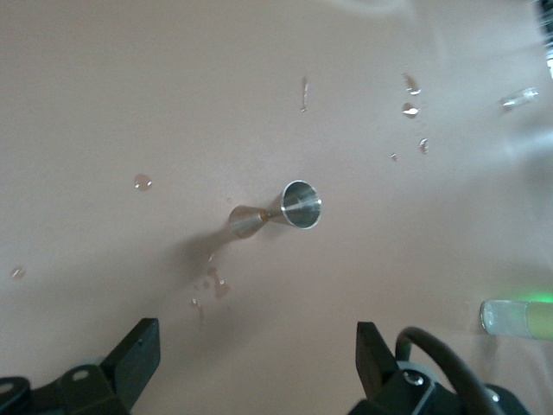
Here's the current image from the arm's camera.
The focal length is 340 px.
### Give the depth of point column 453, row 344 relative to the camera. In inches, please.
25.0 inches

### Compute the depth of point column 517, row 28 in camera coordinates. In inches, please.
47.6 inches

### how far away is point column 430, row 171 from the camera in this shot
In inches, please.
27.5 inches

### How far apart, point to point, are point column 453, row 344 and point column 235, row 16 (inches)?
26.8 inches

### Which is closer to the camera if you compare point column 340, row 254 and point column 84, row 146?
point column 84, row 146

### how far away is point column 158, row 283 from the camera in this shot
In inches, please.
13.8 inches

